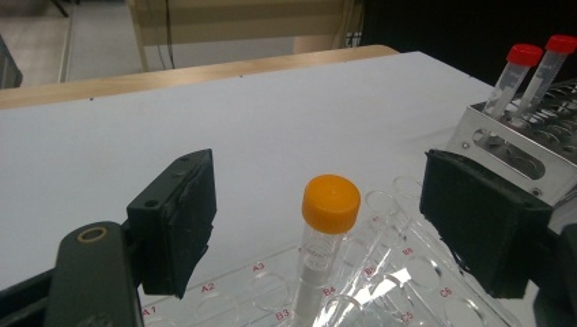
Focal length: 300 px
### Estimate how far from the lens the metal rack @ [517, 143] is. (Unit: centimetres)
25.0 cm

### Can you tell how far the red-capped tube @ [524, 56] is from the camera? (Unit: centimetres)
23.5 cm

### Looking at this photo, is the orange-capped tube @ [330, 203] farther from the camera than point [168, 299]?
nope

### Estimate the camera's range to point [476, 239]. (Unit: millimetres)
78 mm

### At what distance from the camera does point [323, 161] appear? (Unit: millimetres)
315 mm

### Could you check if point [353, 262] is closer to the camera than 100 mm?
nope

